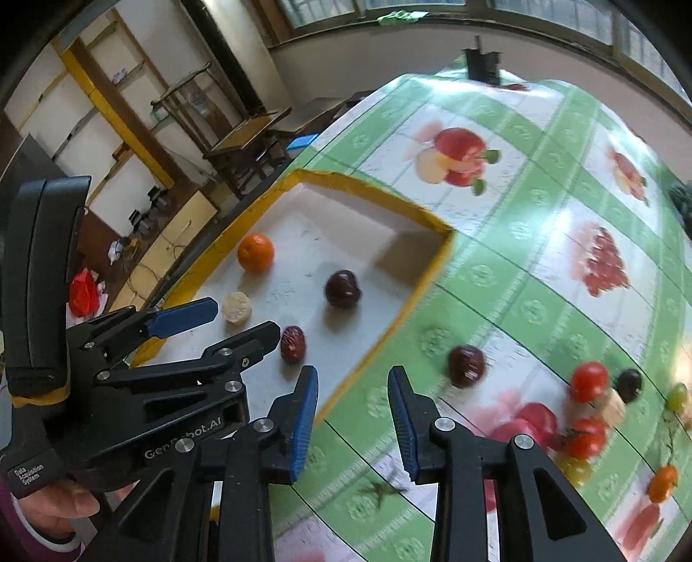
* **the dark cherry at 342,291 span across:** 0.026 metres
